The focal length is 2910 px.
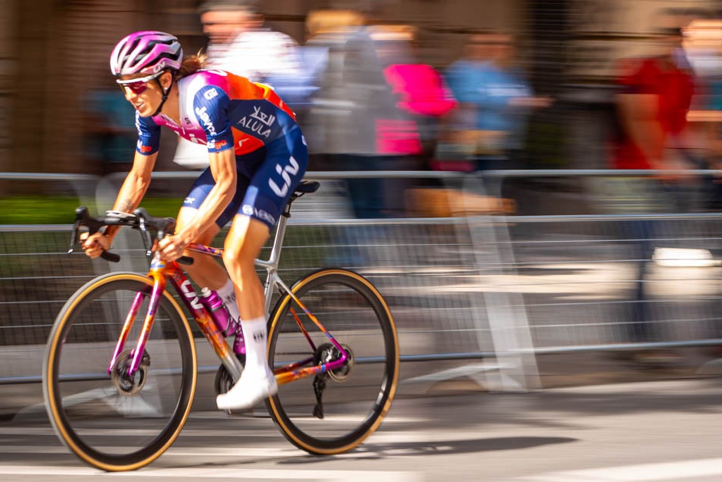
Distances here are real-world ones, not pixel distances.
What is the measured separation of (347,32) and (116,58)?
7084 mm

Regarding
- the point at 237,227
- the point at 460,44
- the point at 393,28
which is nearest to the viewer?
the point at 237,227

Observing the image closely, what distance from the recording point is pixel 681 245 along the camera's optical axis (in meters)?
15.7

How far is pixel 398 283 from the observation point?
1444 cm

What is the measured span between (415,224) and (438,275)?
0.32 m

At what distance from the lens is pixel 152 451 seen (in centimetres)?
1101

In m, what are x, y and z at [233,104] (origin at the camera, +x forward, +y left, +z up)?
(10.97, 0.48, 0.51)

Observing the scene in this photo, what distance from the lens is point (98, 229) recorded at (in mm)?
10862

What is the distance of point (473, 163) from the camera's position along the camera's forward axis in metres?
19.3

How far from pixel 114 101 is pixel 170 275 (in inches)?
293

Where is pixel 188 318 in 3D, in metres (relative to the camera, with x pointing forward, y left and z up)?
(11.21, 0.66, -0.30)

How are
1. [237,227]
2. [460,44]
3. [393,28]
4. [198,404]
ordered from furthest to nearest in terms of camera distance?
[460,44] → [393,28] → [198,404] → [237,227]

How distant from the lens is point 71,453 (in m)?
11.4

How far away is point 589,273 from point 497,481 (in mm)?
4688

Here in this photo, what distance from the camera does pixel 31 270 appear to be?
1284cm

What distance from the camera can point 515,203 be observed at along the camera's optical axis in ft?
49.7

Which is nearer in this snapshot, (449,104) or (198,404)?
(198,404)

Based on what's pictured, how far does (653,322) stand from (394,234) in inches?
74.2

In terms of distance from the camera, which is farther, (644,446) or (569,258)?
(569,258)

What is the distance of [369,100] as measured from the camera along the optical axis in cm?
1766

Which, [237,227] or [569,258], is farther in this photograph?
[569,258]

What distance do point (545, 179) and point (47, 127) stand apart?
8410 mm

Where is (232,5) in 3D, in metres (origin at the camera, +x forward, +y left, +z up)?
(16.40, 0.72, 1.33)
